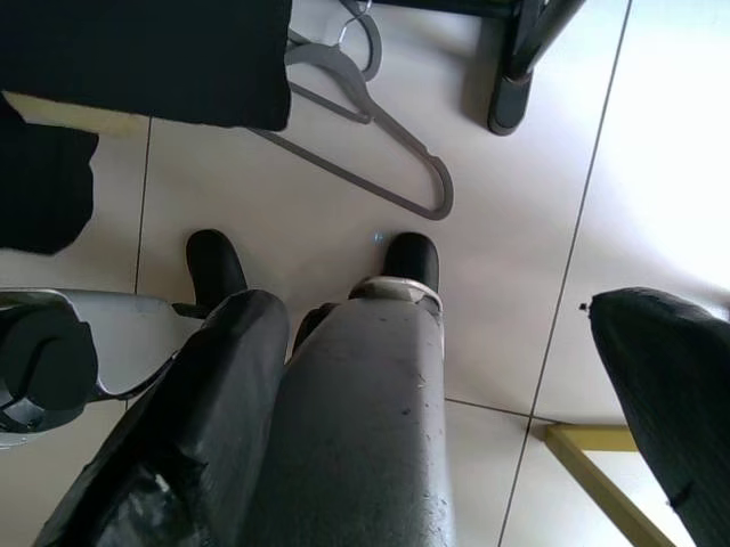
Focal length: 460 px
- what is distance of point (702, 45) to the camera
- approx. 51.7 centimetres
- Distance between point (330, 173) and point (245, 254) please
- approx. 15.9 centimetres
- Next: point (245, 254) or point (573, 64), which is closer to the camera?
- point (573, 64)
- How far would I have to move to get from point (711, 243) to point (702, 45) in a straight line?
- approx. 23.4 centimetres
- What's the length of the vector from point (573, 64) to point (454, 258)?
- approx. 26.3 centimetres
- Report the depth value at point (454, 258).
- approx. 58.4 centimetres
